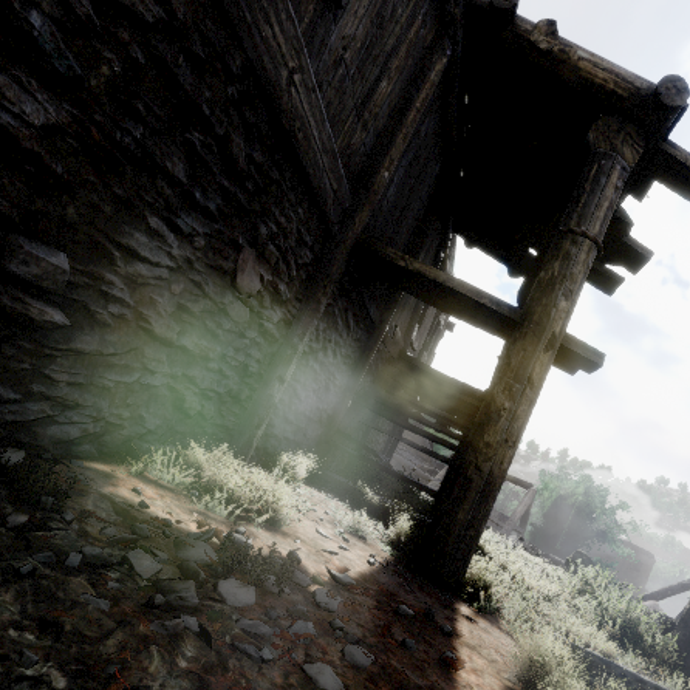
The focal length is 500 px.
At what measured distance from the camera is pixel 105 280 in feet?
8.04

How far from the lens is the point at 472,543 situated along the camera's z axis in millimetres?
3959

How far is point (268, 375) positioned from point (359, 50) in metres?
2.68

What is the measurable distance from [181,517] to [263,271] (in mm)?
1852

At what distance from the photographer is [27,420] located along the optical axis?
2.36 metres

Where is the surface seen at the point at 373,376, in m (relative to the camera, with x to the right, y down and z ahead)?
(0.50, 0.57, 8.33)

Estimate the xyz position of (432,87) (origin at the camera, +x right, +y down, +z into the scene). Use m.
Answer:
(0.91, -2.59, 5.27)

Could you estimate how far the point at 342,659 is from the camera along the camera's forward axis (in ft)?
5.99

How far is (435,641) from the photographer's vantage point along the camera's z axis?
251cm

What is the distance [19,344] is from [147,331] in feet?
2.38

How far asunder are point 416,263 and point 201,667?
4.08m

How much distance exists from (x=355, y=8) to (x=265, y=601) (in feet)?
12.4

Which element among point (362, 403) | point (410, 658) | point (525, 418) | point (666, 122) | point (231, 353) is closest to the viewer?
point (410, 658)

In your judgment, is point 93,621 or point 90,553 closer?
point 93,621

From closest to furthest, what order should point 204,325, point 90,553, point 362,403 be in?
1. point 90,553
2. point 204,325
3. point 362,403

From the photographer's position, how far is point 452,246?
11.0 meters

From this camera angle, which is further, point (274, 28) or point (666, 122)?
point (666, 122)

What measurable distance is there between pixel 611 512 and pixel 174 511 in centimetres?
3946

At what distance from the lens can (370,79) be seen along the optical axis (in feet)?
14.2

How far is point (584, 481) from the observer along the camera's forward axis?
36.9m

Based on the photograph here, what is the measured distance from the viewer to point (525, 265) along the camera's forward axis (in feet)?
30.2

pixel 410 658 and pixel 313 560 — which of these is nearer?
pixel 410 658

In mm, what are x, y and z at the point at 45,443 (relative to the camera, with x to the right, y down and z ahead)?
(-1472, 500, 2516)
